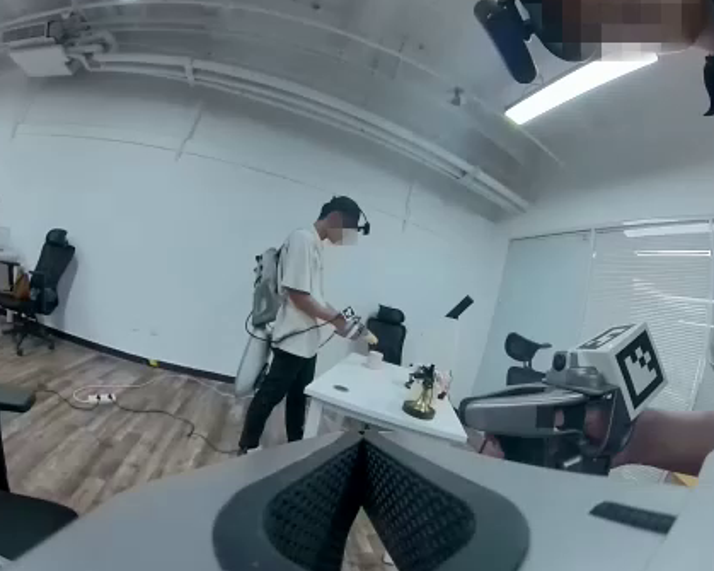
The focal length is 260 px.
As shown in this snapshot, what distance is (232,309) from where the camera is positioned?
7.724 ft

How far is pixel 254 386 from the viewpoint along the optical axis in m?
1.29

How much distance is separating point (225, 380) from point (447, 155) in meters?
3.16

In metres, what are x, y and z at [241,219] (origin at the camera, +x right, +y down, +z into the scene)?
(-1.125, -0.660, 2.371)

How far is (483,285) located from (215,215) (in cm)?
312.6

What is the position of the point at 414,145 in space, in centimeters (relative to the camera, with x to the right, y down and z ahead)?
(56.7, -139.0, 237.5)

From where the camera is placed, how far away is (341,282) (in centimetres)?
261.1

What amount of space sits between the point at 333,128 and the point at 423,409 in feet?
9.28

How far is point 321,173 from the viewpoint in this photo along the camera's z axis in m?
2.57

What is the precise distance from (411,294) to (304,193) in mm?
1560

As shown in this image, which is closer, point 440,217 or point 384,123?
point 384,123

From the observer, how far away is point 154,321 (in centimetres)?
214.0

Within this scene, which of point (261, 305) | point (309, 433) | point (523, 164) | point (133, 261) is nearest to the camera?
point (309, 433)

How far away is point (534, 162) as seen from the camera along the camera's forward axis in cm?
267.0

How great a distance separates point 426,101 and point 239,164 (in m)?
2.18

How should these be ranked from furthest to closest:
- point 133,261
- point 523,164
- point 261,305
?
point 523,164 > point 133,261 > point 261,305

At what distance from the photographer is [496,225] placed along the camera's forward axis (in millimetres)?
3151

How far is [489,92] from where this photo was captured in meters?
2.19

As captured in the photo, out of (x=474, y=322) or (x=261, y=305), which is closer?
(x=261, y=305)

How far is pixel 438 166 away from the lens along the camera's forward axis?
2519 millimetres

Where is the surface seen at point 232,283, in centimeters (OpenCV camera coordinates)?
(-120.2, -2.8, 235.5)

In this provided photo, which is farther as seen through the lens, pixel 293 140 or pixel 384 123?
pixel 293 140

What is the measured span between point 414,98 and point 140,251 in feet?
10.88
